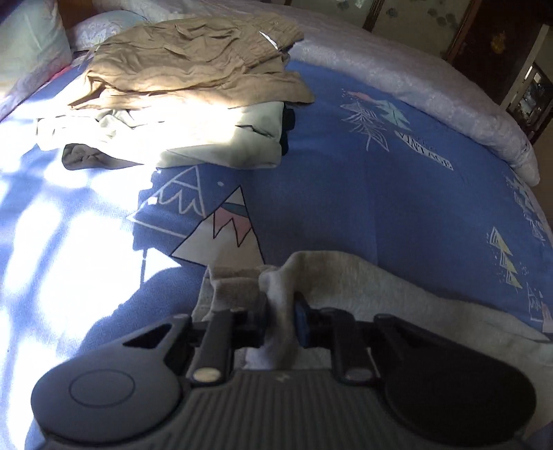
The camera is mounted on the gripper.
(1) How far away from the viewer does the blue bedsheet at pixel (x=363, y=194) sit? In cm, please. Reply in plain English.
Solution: The blue bedsheet at pixel (x=363, y=194) sits 31.3 cm from the camera.
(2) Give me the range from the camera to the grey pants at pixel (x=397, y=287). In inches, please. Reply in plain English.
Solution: The grey pants at pixel (x=397, y=287) appears at a camera distance of 7.9 in.
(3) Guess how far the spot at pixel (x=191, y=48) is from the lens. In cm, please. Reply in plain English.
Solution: Relative to the camera, the spot at pixel (x=191, y=48) sits at a depth of 24.1 cm.
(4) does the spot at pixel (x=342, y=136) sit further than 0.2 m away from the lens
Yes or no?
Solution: Yes.
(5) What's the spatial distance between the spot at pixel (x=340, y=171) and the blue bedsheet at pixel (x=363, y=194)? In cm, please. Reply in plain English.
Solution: Measured point to point, the spot at pixel (x=340, y=171) and the blue bedsheet at pixel (x=363, y=194) are 4.4 cm apart.
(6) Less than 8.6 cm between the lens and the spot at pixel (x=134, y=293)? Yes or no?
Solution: No.
